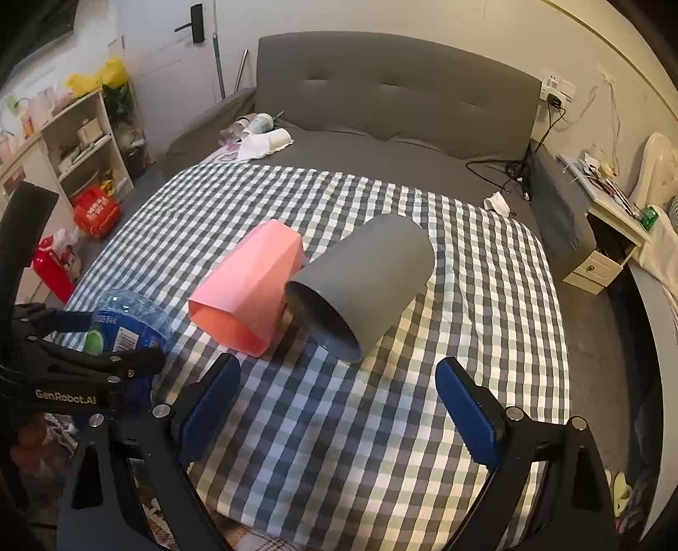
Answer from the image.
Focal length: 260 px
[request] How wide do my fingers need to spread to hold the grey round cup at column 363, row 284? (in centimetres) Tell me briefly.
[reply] 6.5 centimetres wide.
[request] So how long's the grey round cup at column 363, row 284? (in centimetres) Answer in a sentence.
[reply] That's around 11.5 centimetres.
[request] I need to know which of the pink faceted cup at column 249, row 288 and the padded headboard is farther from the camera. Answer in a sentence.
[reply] That's the padded headboard.
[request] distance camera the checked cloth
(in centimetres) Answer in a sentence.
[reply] The checked cloth sits about 16.5 centimetres away.
